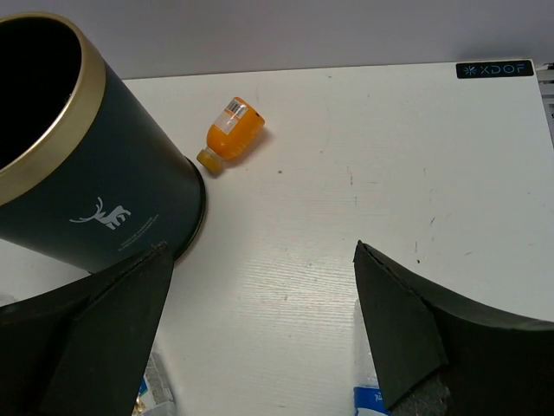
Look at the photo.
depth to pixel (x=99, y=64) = 32 cm.
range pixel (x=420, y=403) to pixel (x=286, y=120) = 54 cm.
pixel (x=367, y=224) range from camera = 48 cm.
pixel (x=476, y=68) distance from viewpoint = 55 cm.
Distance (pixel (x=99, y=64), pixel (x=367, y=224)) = 37 cm.
